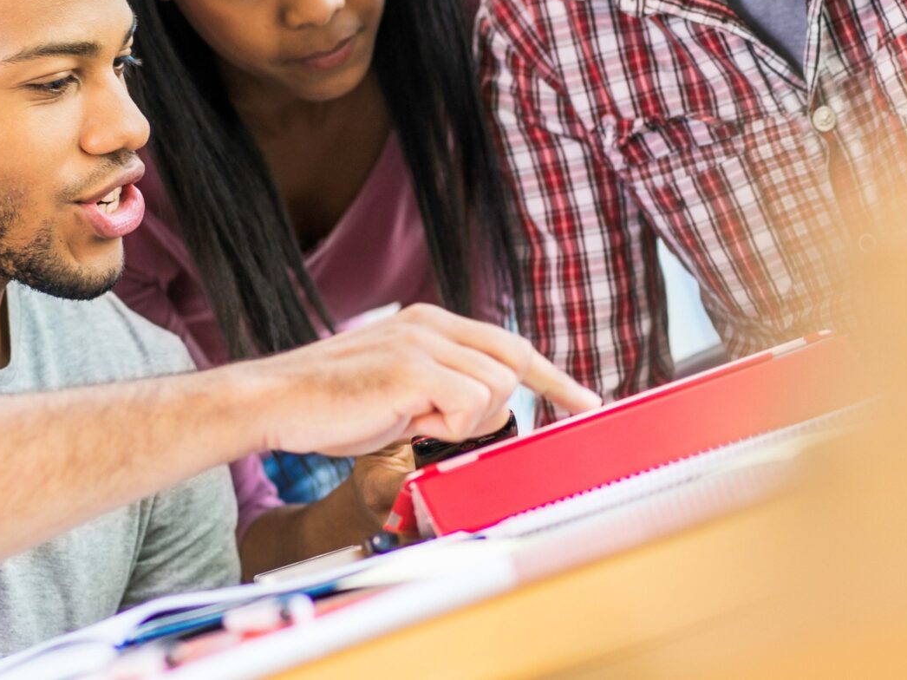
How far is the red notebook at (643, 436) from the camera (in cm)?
228.4
